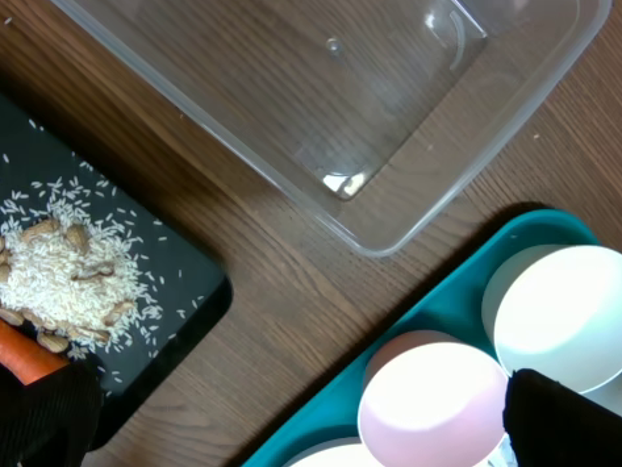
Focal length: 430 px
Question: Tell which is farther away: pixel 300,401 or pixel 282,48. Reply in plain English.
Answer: I'd go with pixel 300,401.

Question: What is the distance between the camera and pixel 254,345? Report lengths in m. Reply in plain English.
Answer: Close to 0.349 meters.

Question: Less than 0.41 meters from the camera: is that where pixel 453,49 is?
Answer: yes

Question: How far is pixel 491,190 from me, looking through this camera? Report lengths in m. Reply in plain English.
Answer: It's about 0.335 meters away.

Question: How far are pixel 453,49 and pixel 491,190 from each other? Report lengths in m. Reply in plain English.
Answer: It comes to 0.109 meters.

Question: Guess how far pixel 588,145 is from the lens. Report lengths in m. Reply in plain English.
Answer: It's about 0.333 meters away.

